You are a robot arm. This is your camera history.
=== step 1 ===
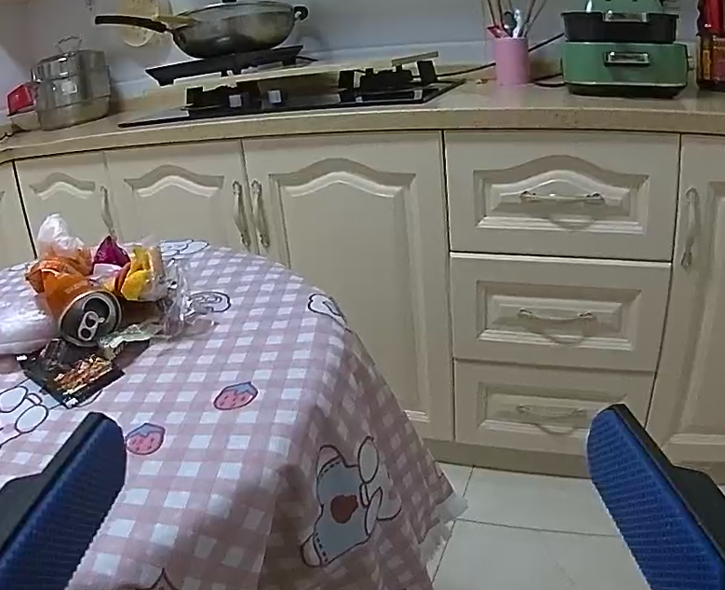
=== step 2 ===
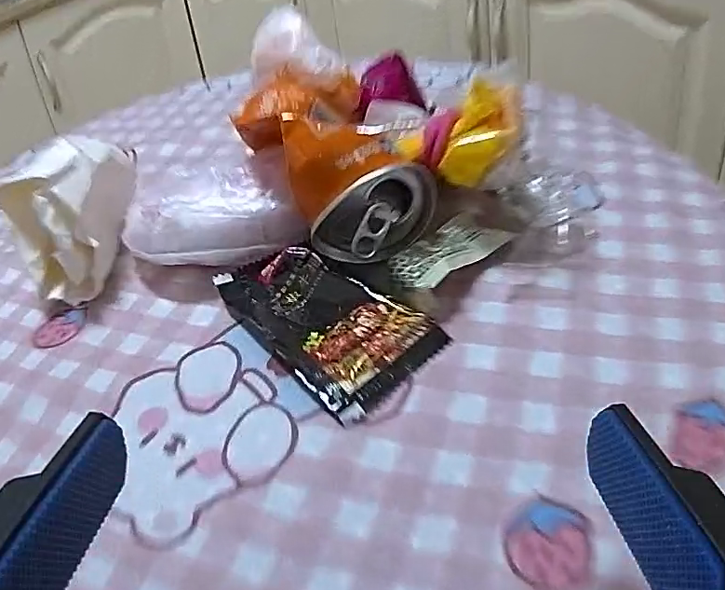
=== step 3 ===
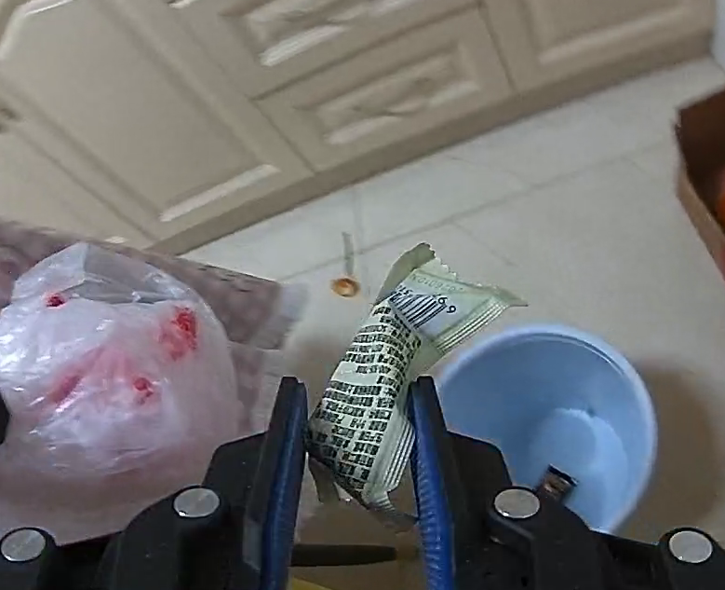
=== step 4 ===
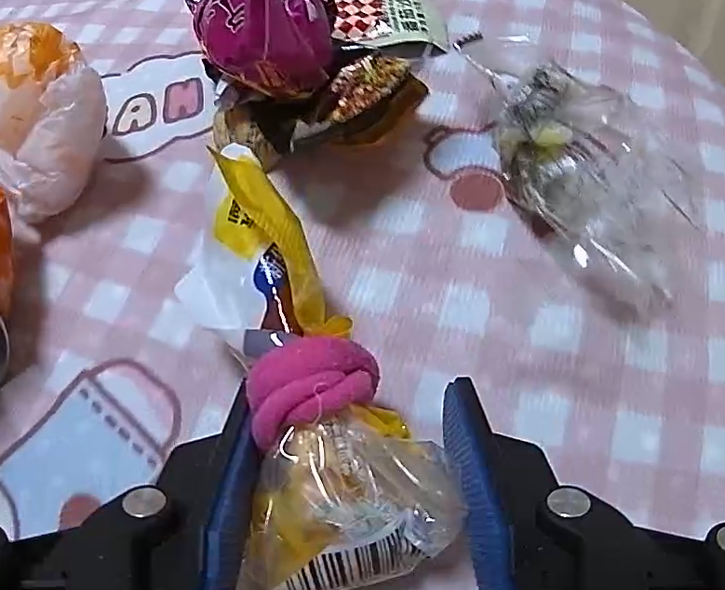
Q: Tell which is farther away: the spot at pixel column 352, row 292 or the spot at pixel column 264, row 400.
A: The spot at pixel column 352, row 292.
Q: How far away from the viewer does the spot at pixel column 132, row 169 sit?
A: 7.1 inches.
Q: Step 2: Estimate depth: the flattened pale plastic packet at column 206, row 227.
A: 9.6 inches.
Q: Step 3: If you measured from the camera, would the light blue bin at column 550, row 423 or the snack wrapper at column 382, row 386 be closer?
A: The snack wrapper.
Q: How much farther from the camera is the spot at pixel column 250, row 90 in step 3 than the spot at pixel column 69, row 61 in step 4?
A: 29.4 inches.
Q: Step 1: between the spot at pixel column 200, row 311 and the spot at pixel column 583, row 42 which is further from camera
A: The spot at pixel column 583, row 42.
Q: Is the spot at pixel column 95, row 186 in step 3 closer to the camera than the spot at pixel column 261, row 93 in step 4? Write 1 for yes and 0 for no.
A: 0
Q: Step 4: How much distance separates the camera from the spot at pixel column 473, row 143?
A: 6.7 inches.
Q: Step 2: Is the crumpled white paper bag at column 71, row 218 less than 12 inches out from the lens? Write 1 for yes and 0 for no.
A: 1
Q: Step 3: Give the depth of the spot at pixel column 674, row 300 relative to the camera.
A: 30.3 inches.
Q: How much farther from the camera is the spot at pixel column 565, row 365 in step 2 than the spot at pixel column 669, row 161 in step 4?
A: 1.5 inches.
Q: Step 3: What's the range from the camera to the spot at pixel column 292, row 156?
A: 40.9 inches.
